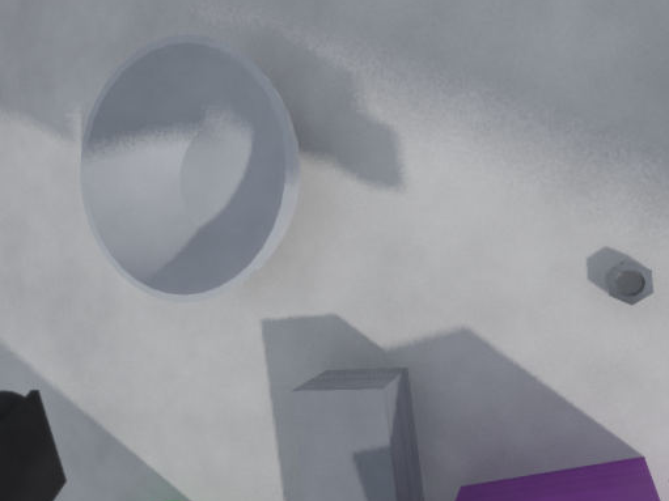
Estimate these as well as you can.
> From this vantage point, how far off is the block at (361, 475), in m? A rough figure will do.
0.18 m.
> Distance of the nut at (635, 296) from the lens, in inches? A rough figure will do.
7 in.
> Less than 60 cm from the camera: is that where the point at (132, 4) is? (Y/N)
Y.
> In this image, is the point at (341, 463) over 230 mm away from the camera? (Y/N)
N.
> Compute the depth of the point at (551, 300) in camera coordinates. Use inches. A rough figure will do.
7 in.
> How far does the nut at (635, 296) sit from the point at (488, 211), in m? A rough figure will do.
0.06 m.
